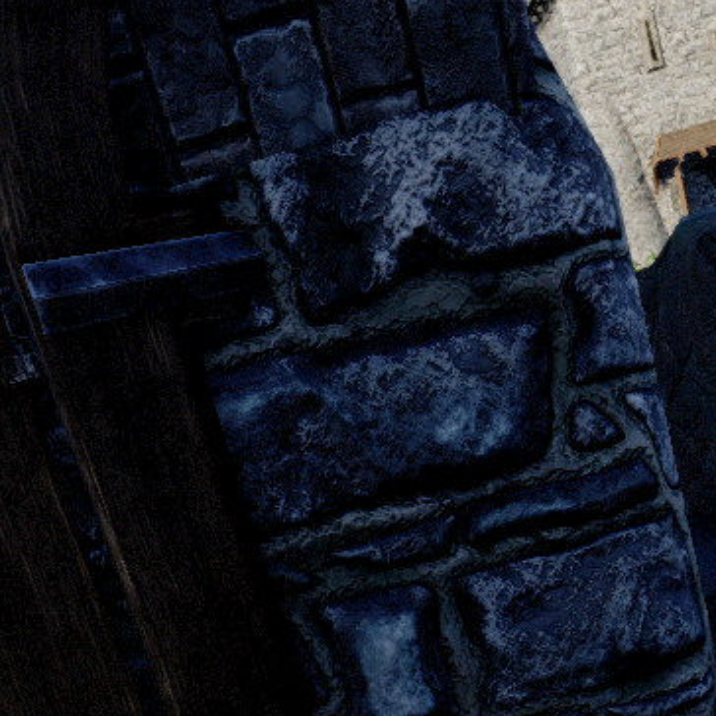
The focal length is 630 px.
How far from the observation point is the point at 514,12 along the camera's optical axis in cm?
131

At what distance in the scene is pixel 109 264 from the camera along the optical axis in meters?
1.19

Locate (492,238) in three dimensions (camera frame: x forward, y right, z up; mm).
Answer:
(1325, 271, 229)

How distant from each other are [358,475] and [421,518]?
17 centimetres

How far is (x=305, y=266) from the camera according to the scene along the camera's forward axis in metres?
1.33

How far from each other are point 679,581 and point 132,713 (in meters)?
1.27

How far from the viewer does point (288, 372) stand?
1334 millimetres

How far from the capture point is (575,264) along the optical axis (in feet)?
4.38

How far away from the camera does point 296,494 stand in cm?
133

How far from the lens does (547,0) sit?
3374 cm

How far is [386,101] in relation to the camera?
1.32 meters

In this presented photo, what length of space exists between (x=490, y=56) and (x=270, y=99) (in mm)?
433

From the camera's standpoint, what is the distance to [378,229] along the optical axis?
1.33 meters

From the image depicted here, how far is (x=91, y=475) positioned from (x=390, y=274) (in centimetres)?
70

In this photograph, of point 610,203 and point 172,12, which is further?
point 610,203

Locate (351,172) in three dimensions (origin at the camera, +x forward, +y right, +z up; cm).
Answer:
(133, -2, 36)

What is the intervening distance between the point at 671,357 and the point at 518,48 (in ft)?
4.00

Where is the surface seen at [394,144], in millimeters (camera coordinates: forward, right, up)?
(1326, 71, 410)

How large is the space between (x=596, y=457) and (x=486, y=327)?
14.3 inches
